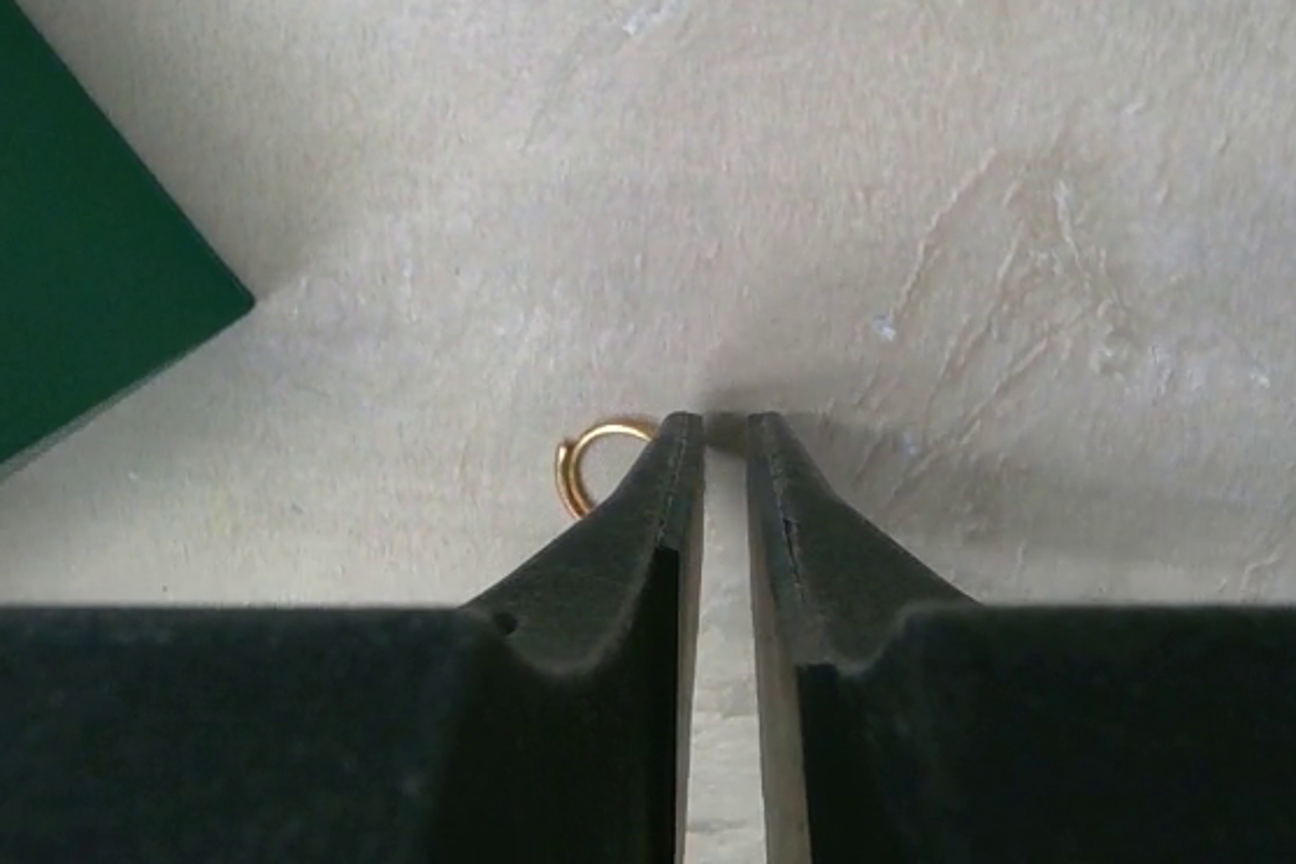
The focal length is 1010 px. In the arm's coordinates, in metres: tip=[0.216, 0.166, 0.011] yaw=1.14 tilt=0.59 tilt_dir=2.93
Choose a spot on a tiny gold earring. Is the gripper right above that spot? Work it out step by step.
Tiny gold earring: pixel (602, 428)
Going straight down, the gripper lands at: (728, 419)
Offset right in the picture ≈ -0.020 m
Offset up in the picture ≈ -0.002 m
Picture right, in the arm's axes = (cos(yaw), sin(yaw)) = (cos(1.14), sin(1.14)) = (0.418, 0.909)
Picture up, in the arm's axes = (-sin(yaw), cos(yaw)) = (-0.909, 0.418)
Move = offset right · picture right + offset up · picture up = -0.020 · (0.418, 0.909) + (-0.002) · (-0.909, 0.418) = (-0.007, -0.019) m
Target = tip + move = (0.216, 0.166) + (-0.007, -0.019) = (0.209, 0.147) m
Distance to move = √((-0.007)² + (-0.019)²) = 0.02025 m
Lined up (within 0.02 m)? 0.02025 ≥ 0.02, so no
